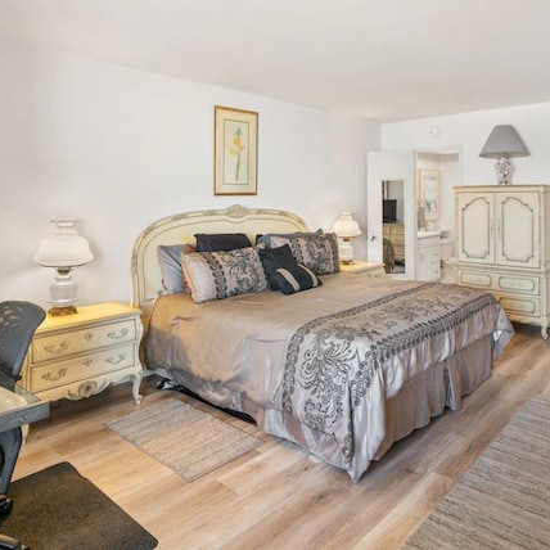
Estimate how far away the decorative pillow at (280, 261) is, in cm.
401.8
